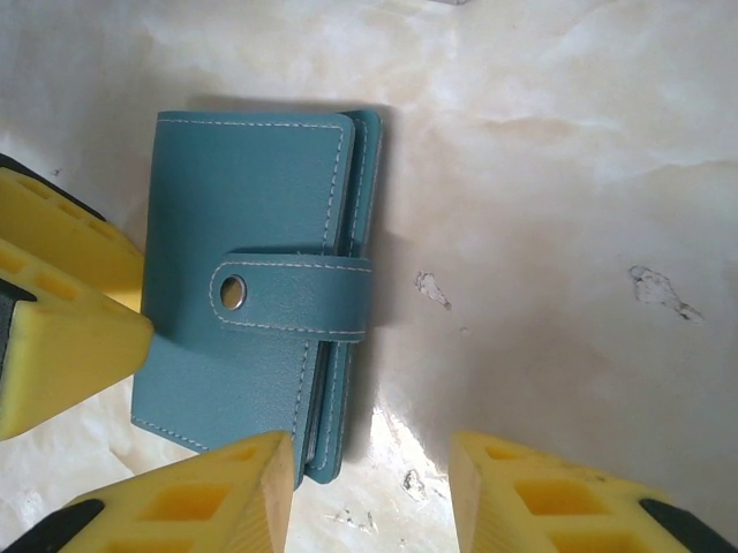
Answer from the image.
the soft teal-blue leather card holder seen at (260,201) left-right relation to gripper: Left.
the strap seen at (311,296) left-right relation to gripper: Left.
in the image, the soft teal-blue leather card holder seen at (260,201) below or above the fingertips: Above.
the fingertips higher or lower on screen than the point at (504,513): Higher.
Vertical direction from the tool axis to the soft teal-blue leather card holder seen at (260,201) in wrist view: Up.
